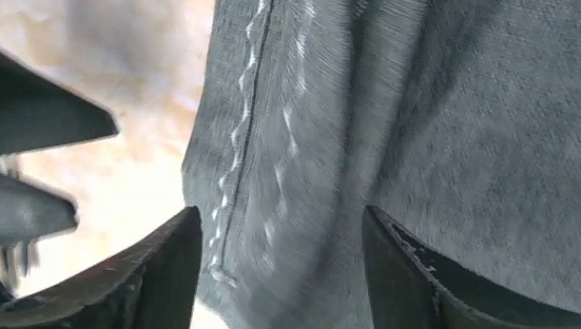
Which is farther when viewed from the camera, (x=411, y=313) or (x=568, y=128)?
(x=568, y=128)

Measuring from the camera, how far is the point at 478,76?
0.449 feet

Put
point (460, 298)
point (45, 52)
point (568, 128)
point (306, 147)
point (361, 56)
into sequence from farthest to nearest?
1. point (45, 52)
2. point (306, 147)
3. point (361, 56)
4. point (568, 128)
5. point (460, 298)

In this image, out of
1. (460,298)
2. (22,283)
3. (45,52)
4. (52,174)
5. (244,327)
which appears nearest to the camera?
(460,298)

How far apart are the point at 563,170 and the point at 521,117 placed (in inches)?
0.78

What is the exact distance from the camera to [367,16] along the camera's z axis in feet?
0.47

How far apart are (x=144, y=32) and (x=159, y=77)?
21mm

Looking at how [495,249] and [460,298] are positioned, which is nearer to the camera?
[460,298]

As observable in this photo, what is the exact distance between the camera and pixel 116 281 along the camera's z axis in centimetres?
8.6

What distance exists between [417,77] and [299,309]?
11.5cm

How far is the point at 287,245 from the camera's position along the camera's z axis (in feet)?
0.63

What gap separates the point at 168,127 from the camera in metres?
0.22

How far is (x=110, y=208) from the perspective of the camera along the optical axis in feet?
0.88

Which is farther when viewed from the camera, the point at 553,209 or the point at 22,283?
the point at 22,283

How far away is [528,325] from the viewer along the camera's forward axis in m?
0.06

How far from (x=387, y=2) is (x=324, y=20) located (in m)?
0.02

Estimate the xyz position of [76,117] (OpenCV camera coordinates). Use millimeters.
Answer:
(-94, -21, 201)

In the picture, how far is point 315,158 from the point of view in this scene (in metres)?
0.17

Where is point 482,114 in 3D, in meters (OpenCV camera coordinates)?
(0.060, -0.016, 0.140)

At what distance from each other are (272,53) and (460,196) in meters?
0.08

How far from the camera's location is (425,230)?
164 millimetres

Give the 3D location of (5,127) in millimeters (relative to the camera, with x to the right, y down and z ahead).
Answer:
(-125, -16, 199)

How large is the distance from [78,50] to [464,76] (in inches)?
7.49
